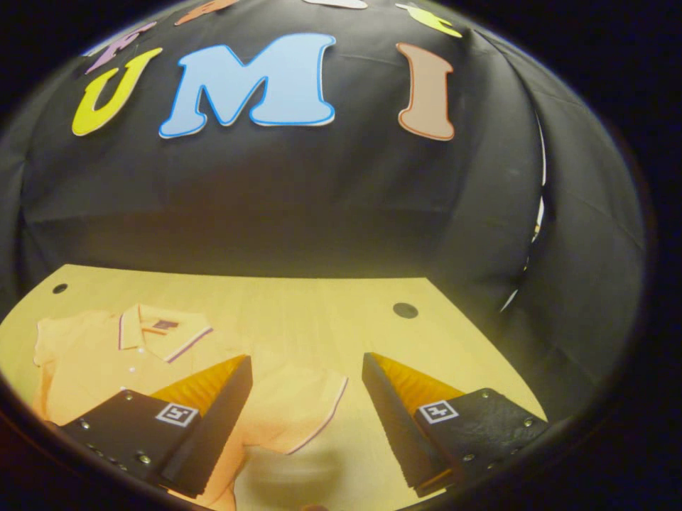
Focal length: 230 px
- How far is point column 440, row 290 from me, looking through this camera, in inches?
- 22.4 inches
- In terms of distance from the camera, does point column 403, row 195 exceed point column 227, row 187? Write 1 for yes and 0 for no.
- 1
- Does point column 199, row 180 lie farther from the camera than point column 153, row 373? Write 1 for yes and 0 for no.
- 1
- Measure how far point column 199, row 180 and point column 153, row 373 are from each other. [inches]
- 15.1 inches
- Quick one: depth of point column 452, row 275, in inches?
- 21.4 inches
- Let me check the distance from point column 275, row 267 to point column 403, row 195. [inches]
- 12.9 inches
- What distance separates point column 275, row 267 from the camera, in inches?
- 18.9 inches
